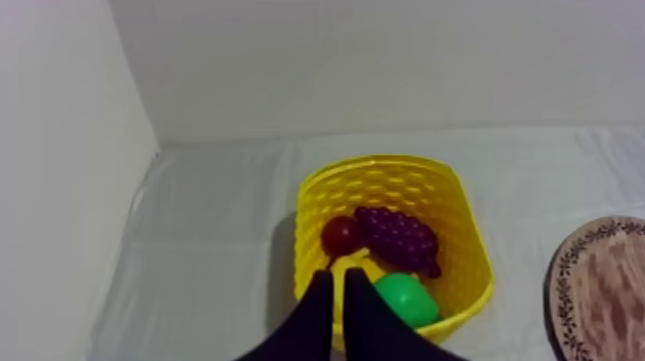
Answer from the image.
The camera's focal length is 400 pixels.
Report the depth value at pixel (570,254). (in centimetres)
roughly 45.3 centimetres

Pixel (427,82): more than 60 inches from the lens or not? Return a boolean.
false

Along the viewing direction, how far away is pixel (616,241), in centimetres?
roughly 45.6 centimetres

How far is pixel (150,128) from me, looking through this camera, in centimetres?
roughly 67.5 centimetres

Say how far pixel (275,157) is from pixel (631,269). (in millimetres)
roughly 590 millimetres

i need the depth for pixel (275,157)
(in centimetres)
roughly 66.3 centimetres

